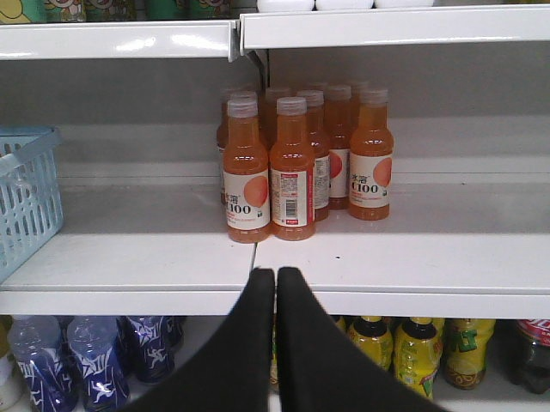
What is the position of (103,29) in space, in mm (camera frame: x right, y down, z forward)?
(-155, -151, 393)

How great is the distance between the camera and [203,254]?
0.58 metres

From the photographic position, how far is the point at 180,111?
0.78m

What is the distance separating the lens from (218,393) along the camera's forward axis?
6.2 centimetres

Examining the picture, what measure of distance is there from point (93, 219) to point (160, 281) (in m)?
0.24

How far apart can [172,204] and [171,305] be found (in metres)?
0.26

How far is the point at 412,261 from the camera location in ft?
1.79

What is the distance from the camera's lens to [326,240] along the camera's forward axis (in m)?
0.60

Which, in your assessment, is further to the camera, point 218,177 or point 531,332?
point 218,177

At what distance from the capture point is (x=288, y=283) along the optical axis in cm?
10.4

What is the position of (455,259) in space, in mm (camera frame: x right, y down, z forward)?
(234, 85, 548)

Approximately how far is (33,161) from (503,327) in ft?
2.58

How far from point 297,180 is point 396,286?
0.18 metres

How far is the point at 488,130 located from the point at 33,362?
2.732 ft

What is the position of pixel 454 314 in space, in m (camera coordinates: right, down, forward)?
(0.208, 0.139, 0.490)

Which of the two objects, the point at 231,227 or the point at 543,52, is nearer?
the point at 231,227

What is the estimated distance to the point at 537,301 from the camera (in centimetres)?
48.1

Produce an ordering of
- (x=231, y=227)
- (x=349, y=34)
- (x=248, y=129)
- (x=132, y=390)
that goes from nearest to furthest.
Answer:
(x=349, y=34)
(x=248, y=129)
(x=231, y=227)
(x=132, y=390)

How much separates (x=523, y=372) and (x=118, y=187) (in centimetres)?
77.9

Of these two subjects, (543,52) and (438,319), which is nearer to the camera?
(438,319)

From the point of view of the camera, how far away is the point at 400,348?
0.61m

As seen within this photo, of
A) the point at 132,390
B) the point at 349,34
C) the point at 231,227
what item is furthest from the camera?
the point at 132,390

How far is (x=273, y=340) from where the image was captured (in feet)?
0.33
